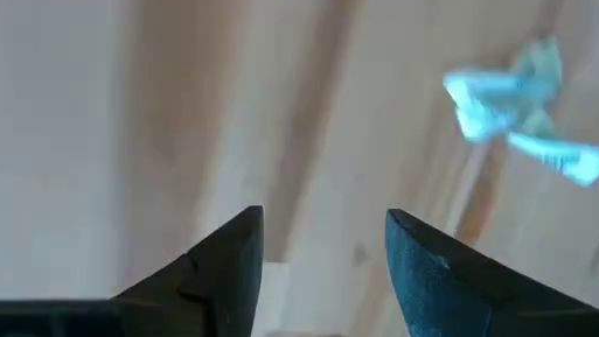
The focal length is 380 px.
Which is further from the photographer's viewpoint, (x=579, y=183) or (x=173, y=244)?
(x=579, y=183)

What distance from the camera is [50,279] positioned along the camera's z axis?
16.4cm

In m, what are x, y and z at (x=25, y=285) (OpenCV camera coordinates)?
(-0.119, 0.051, 0.162)

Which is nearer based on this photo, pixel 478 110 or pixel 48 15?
pixel 48 15

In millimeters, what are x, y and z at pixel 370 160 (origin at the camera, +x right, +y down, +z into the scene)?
(34, -4, 179)

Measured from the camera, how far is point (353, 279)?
0.648ft

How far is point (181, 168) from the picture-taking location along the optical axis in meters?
0.16

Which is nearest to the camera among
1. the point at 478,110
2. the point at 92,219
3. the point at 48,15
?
the point at 48,15

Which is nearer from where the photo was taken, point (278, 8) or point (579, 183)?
point (278, 8)

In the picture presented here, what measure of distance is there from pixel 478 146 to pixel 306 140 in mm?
89

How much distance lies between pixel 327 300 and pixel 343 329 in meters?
0.02

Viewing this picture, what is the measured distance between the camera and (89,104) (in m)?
0.15

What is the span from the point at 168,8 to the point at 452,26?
0.399 ft

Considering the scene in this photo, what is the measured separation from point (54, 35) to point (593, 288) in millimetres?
320

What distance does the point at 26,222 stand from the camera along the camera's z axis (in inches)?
6.08

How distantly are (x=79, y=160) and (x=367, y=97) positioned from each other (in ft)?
0.41

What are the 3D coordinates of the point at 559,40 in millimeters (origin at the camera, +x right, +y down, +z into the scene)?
(127, -62, 182)

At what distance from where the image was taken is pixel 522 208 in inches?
8.18

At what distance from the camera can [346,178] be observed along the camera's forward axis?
0.18 meters

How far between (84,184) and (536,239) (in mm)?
235

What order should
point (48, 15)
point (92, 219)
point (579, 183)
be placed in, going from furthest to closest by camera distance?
point (579, 183)
point (92, 219)
point (48, 15)

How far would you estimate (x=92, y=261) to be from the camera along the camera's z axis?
0.17m

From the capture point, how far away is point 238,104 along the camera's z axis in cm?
15.9
